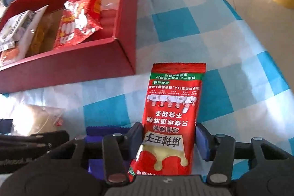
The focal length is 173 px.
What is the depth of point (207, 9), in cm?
23.2
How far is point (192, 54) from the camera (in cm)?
20.8
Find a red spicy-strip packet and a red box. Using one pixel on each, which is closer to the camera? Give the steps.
Red spicy-strip packet: at (174, 111), depth ≈ 14.1 cm
Red box: at (78, 67), depth ≈ 17.1 cm
Depths: 14.1 < 17.1
Closer: red spicy-strip packet
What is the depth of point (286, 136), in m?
0.160
